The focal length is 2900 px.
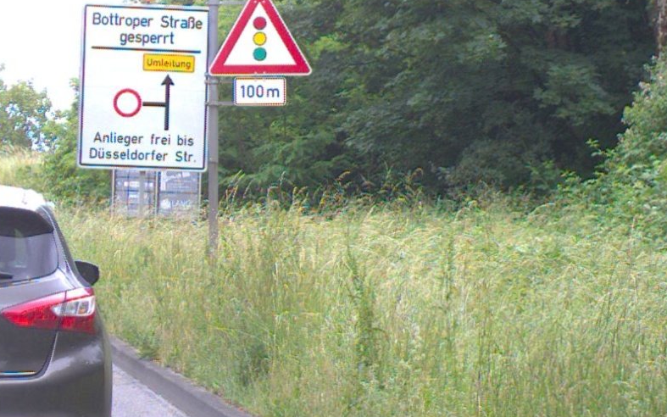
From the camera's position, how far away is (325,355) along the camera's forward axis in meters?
16.0

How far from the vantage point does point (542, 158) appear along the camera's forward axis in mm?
43349

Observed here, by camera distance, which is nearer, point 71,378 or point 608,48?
point 71,378

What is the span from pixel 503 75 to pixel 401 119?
2.19 metres

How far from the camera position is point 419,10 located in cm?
4506

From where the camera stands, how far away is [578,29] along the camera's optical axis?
151ft

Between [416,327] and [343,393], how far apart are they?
120cm

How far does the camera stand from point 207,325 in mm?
21736

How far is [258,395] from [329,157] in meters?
28.9

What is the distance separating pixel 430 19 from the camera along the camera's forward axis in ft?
141

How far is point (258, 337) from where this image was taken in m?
18.5

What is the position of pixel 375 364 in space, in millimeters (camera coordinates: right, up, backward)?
(208, -768, -14418)

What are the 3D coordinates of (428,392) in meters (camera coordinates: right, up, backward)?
(0.45, -0.86, -13.64)

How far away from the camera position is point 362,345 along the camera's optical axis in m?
15.8

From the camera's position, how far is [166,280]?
1015 inches

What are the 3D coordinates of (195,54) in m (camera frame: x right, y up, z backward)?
(-1.69, 1.87, -35.48)

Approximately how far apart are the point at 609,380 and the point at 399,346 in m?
3.37

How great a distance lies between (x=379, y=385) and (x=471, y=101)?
28.3m

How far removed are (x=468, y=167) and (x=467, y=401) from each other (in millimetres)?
31038
